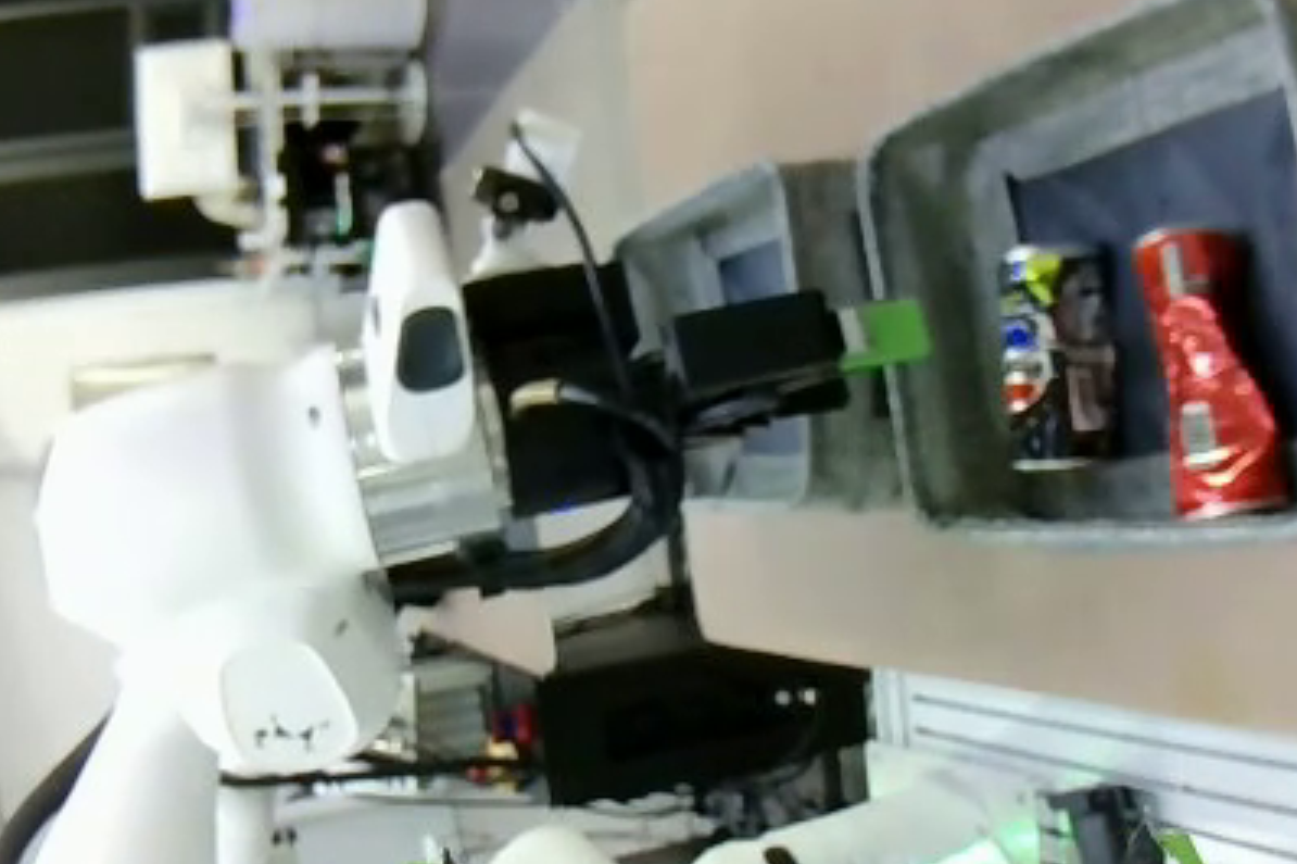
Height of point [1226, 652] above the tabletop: 0.0 cm
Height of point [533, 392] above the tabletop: 32.1 cm
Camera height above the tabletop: 45.1 cm
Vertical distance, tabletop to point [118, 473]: 47.1 cm
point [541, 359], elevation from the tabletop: 31.7 cm
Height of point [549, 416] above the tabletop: 31.8 cm
